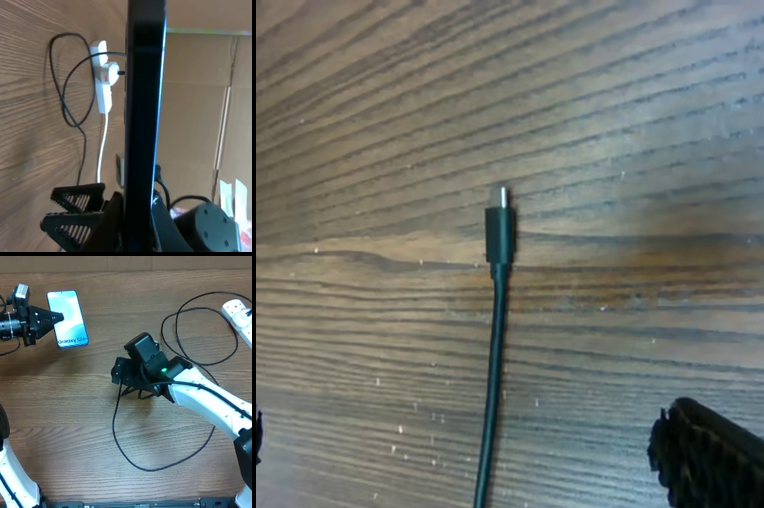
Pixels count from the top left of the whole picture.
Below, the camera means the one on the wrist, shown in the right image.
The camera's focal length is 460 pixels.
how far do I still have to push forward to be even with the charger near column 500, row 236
Around 7.9 centimetres
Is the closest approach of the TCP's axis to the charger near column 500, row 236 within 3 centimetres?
Yes
